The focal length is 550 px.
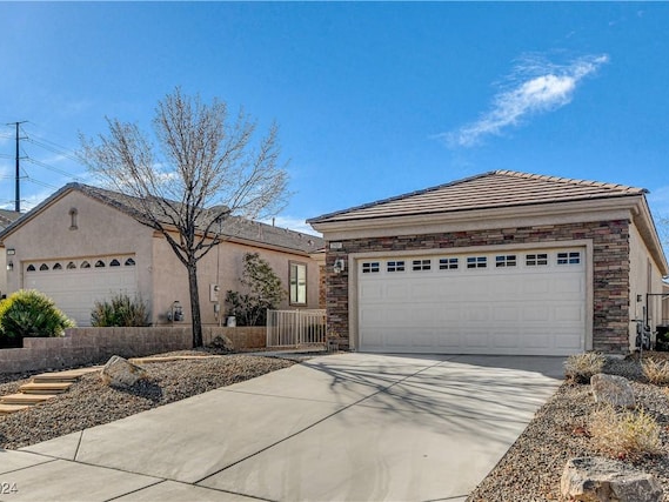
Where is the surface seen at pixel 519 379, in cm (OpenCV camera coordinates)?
(302, 210, 897)

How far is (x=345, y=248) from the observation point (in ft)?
45.6

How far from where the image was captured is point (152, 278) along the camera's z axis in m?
15.2

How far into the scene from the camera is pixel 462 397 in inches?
302

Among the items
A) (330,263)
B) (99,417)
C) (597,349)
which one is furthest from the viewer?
(330,263)

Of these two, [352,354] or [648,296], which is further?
[648,296]

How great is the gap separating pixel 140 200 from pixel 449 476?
38.6 feet

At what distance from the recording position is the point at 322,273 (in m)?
21.8

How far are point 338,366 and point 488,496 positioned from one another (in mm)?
6341

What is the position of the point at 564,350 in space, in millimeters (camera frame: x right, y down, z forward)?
(4913, 2132, 11711)

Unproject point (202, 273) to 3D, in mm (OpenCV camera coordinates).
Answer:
(-4063, 690, 16772)

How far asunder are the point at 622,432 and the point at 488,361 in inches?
250

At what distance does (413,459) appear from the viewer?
17.5ft

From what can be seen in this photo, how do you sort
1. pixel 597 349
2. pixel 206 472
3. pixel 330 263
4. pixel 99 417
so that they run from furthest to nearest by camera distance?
pixel 330 263 > pixel 597 349 > pixel 99 417 > pixel 206 472

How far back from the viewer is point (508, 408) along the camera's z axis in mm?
7013

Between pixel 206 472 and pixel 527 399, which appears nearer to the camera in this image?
pixel 206 472

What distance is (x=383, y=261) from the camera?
13.7 m

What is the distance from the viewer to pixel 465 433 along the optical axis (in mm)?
6068

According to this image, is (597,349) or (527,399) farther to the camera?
(597,349)

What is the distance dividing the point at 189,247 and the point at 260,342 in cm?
512

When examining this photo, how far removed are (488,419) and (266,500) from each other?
314 cm

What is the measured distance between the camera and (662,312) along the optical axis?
23.2 m

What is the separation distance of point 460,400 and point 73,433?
503 cm
